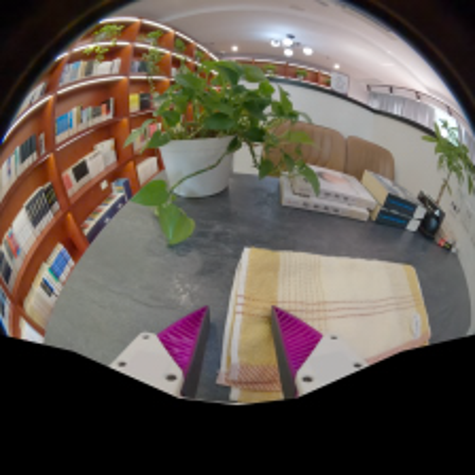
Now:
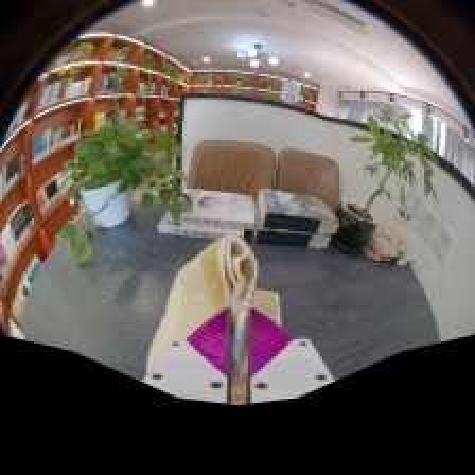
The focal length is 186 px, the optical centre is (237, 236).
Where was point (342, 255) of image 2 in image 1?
[425, 239]
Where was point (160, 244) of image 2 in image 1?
[292, 219]
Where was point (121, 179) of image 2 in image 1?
[236, 134]
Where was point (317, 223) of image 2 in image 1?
[414, 208]
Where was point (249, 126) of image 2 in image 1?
[304, 110]
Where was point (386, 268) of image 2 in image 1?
[446, 253]
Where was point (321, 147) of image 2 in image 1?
[370, 137]
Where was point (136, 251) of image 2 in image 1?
[266, 226]
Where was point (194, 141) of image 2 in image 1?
hidden
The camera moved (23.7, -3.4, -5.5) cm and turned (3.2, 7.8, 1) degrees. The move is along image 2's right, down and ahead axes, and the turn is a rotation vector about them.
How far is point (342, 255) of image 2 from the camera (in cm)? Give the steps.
Match in image 1: (425, 239)
Lens distortion: too large to triangulate
Depth by eye ≈ 46.2 cm
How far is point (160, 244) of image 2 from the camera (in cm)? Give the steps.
Match in image 1: (292, 219)
Lens distortion: too large to triangulate
Depth by eye ≈ 41.0 cm
